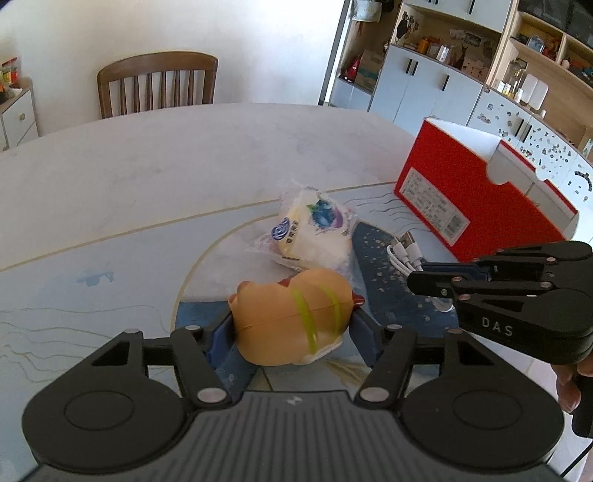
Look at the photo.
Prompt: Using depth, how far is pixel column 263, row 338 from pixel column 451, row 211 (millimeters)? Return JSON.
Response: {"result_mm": 256}

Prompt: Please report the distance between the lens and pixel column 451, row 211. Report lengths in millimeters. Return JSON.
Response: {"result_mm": 271}

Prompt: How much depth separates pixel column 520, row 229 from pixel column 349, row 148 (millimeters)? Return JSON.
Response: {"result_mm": 215}

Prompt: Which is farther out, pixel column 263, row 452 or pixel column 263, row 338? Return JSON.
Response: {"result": "pixel column 263, row 338"}

